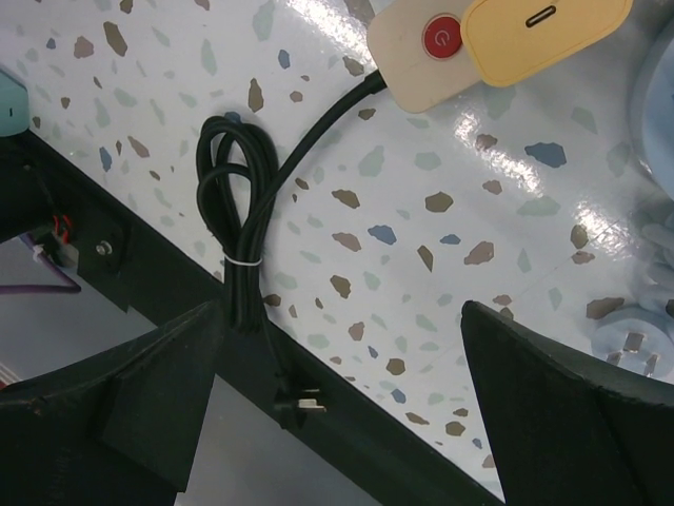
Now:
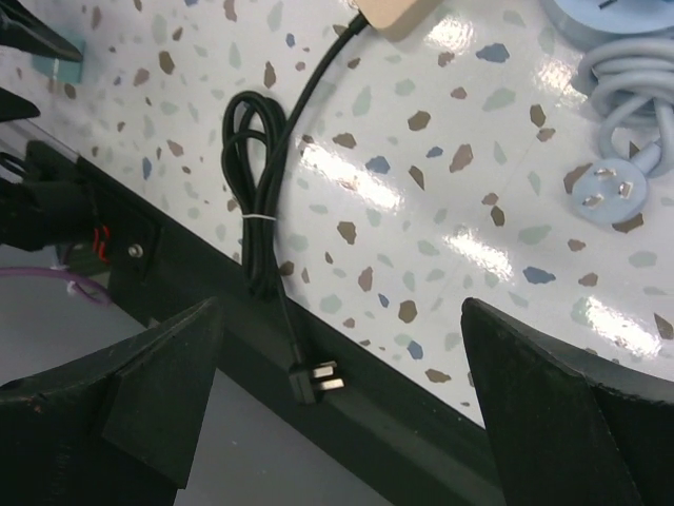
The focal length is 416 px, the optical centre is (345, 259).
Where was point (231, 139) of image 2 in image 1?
[209, 175]
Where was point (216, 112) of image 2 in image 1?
[187, 121]
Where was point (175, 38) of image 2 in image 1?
[124, 9]
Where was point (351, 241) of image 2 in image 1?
[344, 295]
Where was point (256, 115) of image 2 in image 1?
[238, 144]
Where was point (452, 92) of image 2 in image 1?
[485, 183]
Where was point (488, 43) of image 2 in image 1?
[543, 140]
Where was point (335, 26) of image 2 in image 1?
[346, 59]
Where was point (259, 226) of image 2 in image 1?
[243, 270]
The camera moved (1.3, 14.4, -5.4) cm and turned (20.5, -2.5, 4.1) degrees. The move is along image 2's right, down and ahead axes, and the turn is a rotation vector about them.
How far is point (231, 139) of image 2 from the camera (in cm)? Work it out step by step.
Same point in image 1: (209, 175)
Lens distortion: small
Without the rotation = (209, 175) rotated by (-20.5, 2.5, -4.1) degrees = (229, 335)
Parallax in y = 335 - 139 = 196 px
Pixels from centre = 335 - 259 = 76 px
Depth = (focal length * move down - pixels from centre * move ahead) / parallax = (416 * 14.4 - 76 * (-5.4)) / 196 = (5990.4 - (-410.4)) / 196 = 6400.8 / 196 = 32.7 cm
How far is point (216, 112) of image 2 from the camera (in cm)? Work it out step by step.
Same point in image 1: (187, 121)
Lens distortion: small
Without the rotation = (187, 121) rotated by (-20.5, 2.5, -4.1) degrees = (211, 286)
Parallax in y = 286 - 112 = 174 px
Pixels from centre = 286 - 259 = 27 px
Depth = (focal length * move down - pixels from centre * move ahead) / parallax = (416 * 14.4 - 27 * (-5.4)) / 174 = (5990.4 - (-145.8)) / 174 = 6136.2 / 174 = 35.3 cm
